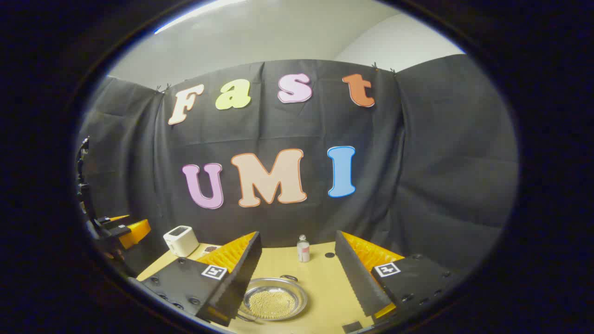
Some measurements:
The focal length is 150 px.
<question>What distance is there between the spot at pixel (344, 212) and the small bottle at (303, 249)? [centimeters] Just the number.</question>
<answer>35.3</answer>
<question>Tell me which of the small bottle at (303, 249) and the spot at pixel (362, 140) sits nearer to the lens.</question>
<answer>small bottle at (303, 249)</answer>
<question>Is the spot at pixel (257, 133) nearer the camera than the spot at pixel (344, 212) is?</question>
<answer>Yes</answer>
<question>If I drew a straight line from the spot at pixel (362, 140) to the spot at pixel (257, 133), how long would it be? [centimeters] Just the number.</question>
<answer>57.7</answer>
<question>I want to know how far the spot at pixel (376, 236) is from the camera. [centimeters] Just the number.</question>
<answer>87.7</answer>
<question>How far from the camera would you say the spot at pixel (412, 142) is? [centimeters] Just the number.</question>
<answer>69.3</answer>
